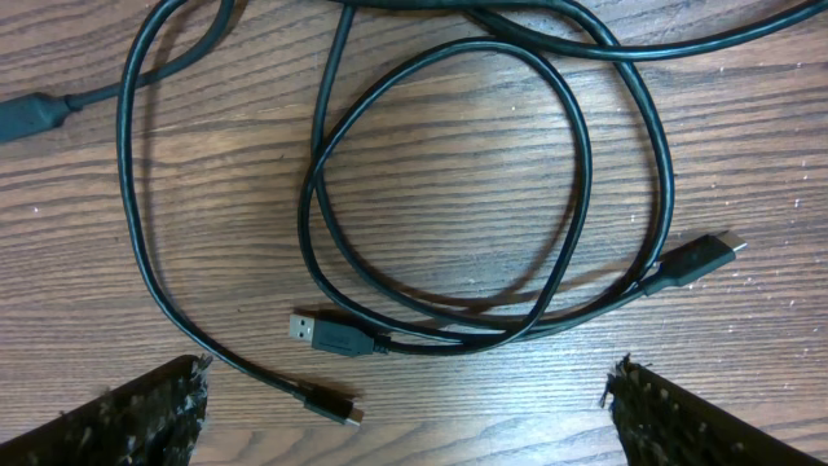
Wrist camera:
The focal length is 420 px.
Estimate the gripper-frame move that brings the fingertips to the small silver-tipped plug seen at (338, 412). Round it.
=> Left by 4 centimeters; down by 10 centimeters; forward by 8 centimeters
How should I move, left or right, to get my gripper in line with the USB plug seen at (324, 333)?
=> Left
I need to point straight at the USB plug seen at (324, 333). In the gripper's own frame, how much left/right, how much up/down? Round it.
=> Left by 4 centimeters; down by 5 centimeters
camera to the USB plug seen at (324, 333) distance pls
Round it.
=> Approximately 19 centimeters
